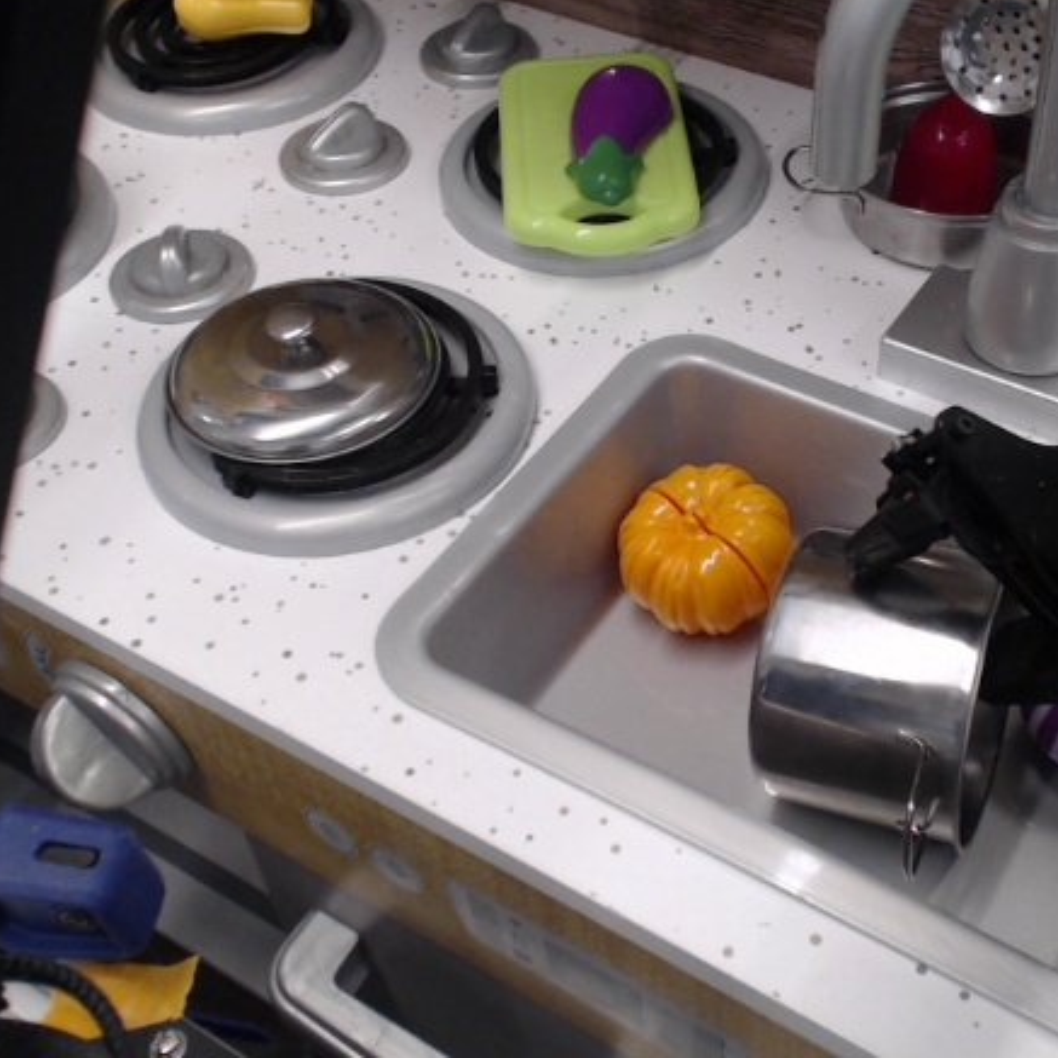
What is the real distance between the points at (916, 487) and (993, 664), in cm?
7.2
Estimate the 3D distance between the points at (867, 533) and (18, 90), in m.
0.321
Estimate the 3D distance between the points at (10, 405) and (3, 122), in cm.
2.5
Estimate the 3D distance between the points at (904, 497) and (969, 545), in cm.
2.4
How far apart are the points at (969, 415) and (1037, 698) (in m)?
0.090
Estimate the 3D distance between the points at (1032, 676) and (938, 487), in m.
0.065
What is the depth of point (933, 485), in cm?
38.8
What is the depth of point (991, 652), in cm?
44.3
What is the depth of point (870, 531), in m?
0.409
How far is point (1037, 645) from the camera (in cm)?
42.2
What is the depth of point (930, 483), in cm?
38.7
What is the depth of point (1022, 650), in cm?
42.7
